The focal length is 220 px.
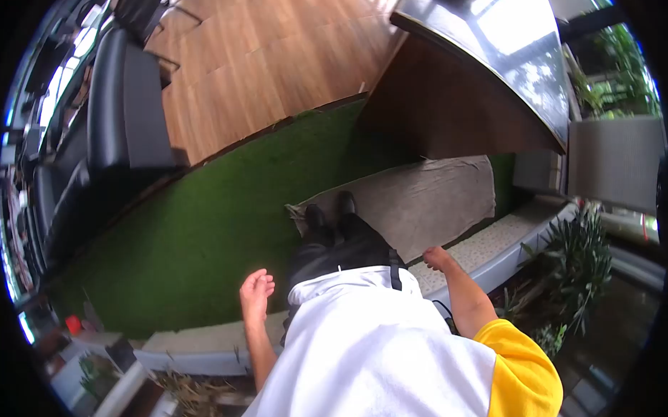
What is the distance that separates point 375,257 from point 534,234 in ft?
3.63

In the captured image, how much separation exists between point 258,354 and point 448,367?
0.36 m

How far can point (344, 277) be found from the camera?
488mm

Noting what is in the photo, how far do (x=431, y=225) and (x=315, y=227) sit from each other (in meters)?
0.73

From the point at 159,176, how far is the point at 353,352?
5.069ft

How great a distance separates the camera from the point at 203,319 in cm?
135.6

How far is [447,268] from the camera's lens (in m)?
0.52

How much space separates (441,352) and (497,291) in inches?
50.08

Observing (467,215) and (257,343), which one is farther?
(467,215)

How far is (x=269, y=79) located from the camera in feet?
3.75

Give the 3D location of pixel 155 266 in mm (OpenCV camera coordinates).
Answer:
(-1430, 473, 1294)

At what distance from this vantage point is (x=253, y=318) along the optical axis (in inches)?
16.16

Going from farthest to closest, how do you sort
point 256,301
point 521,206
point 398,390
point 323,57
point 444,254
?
point 521,206, point 323,57, point 444,254, point 256,301, point 398,390

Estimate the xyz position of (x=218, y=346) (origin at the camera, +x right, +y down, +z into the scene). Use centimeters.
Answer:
(-78.7, 94.0, 113.0)

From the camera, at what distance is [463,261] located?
1.15 meters

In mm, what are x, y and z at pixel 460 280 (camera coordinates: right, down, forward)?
(291, 169, 434)

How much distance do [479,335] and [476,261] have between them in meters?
1.08

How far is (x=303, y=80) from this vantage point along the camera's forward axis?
116.1 centimetres

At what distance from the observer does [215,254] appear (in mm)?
1290

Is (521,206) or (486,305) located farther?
(521,206)

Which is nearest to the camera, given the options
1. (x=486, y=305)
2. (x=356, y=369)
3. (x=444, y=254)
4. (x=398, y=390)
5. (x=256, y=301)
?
(x=398, y=390)

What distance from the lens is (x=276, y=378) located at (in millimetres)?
230
